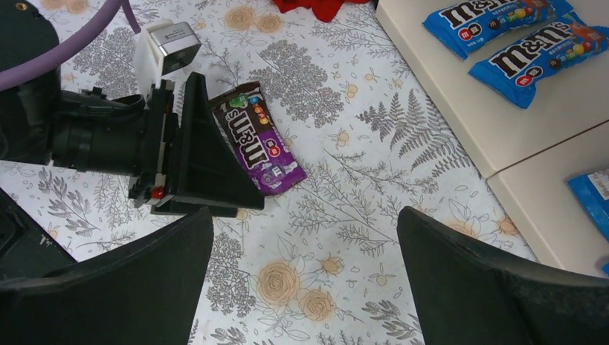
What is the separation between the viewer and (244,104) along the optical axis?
1.150 ft

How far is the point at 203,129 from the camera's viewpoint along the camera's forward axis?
0.252 m

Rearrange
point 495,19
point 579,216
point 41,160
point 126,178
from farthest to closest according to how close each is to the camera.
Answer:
point 126,178, point 495,19, point 579,216, point 41,160

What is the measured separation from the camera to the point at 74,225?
34.6 centimetres

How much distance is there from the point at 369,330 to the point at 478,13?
0.326 meters

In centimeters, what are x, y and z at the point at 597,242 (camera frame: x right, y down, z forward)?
(24.4, 5.8, 26.3)

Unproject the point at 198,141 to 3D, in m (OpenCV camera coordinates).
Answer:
(-0.082, -0.024, 0.248)

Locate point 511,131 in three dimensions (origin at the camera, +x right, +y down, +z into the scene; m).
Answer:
(0.196, -0.039, 0.302)

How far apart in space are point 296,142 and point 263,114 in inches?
1.79

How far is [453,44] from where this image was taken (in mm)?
325

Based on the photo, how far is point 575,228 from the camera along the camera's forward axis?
0.880 ft

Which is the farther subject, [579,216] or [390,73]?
[390,73]

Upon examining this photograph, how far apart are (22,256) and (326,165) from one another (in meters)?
0.337

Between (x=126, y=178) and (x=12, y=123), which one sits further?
(x=126, y=178)

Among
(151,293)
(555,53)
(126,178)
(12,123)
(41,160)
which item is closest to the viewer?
(151,293)

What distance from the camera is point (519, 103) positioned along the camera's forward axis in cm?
29.9

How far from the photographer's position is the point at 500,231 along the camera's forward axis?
0.300 metres

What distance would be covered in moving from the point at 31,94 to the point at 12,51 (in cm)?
2.1

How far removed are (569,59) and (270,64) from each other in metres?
0.301

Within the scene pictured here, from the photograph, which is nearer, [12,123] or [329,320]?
[12,123]

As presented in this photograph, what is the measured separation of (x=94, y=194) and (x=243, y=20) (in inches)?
10.76

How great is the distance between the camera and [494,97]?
314mm

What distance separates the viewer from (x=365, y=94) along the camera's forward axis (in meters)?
0.360
